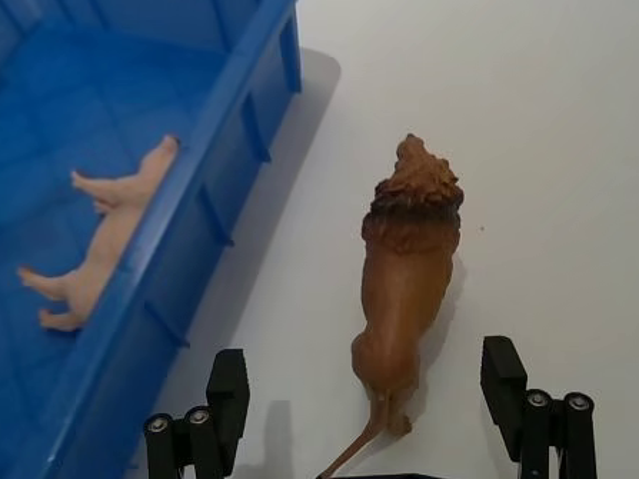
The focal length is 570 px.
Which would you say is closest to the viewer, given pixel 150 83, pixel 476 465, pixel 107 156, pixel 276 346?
pixel 476 465

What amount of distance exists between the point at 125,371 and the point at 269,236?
0.09m

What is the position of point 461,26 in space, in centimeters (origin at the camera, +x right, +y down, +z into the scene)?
(8.0, -12.0, 30.9)

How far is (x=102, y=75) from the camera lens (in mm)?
300

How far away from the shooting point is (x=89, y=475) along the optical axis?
0.596 ft

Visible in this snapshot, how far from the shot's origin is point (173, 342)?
0.720 feet

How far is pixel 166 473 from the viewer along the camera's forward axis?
0.450 feet

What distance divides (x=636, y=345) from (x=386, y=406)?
0.11m

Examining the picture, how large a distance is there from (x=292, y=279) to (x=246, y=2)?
13.6cm

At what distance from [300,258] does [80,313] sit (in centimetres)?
8.9

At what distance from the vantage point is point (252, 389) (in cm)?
22.2

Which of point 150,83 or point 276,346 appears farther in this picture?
point 150,83

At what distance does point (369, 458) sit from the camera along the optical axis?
0.678 ft

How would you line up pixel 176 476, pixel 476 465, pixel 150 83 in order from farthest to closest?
pixel 150 83 > pixel 476 465 > pixel 176 476

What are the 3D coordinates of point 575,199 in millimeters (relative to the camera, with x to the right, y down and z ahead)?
(118, -18, 253)

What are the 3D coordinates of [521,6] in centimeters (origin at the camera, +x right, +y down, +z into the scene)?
(11.7, -13.5, 31.5)

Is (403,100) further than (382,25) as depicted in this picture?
No

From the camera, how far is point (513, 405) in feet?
0.49

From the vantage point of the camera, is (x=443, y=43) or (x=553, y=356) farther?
(x=443, y=43)

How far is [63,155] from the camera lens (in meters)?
0.28

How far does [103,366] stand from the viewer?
161 mm

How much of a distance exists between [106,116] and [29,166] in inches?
1.71

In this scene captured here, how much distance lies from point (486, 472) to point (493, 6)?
251 mm
